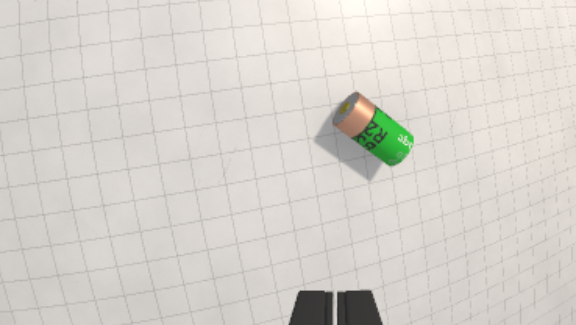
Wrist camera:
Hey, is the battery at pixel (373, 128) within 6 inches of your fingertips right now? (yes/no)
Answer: no
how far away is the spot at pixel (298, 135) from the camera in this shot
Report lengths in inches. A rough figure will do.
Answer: 14
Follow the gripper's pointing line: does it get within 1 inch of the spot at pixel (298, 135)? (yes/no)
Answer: no
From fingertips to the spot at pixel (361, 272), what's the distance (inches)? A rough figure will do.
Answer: 12
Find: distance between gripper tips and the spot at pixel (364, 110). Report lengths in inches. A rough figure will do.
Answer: 10
